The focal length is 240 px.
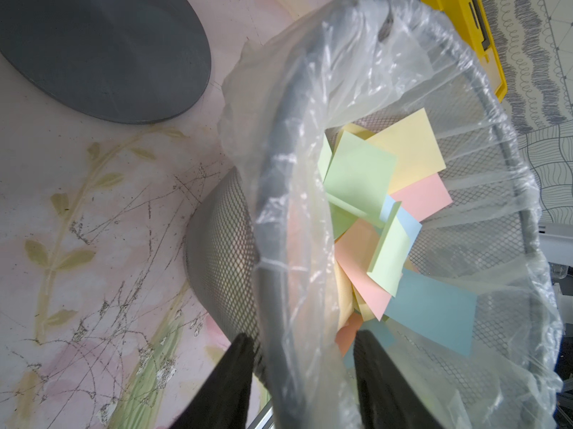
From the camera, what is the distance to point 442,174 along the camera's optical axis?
0.652 ft

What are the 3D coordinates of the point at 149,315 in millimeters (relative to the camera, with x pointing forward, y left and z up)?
(274, 147, -102)

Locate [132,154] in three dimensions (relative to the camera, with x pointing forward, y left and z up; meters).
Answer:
(0.280, 0.170, 0.062)

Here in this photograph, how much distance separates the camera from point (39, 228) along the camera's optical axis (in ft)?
0.786

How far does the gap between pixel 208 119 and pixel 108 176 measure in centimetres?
12.9

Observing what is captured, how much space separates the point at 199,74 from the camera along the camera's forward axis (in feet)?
1.037

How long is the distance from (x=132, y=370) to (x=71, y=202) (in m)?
0.170

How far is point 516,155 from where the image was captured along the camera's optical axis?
0.552 feet

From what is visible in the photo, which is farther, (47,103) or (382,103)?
(47,103)

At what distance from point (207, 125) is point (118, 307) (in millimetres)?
220

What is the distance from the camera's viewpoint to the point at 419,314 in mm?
183

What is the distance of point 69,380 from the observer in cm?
24.0

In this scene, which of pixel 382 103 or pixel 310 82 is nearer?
pixel 310 82

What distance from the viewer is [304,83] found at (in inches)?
3.25

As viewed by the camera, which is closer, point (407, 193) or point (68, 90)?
point (407, 193)

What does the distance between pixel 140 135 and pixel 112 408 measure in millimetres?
265

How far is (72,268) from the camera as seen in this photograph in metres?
0.248

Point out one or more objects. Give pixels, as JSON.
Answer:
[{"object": "lined mesh waste bin", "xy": [285, 148]}]
